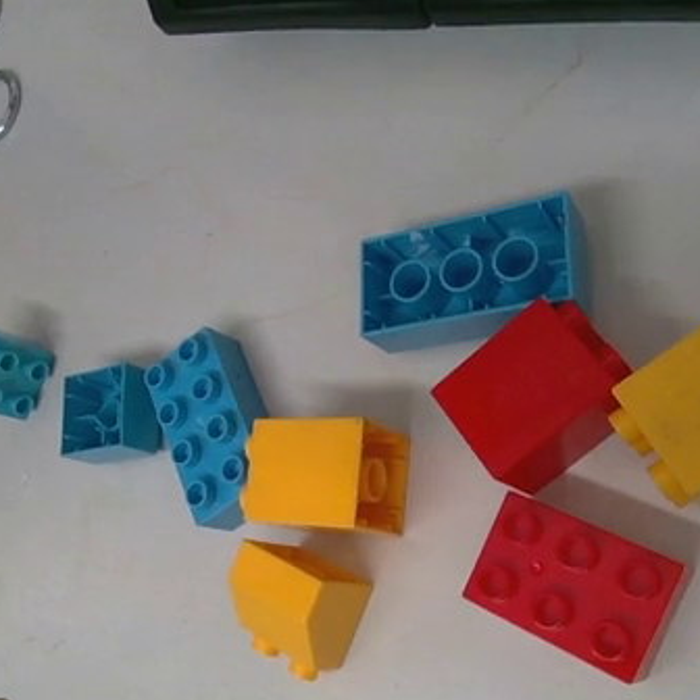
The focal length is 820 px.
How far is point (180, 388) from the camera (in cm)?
28.7
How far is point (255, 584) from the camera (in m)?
0.241
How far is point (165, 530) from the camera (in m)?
0.304
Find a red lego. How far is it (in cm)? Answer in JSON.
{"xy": [586, 590], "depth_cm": 20.4}
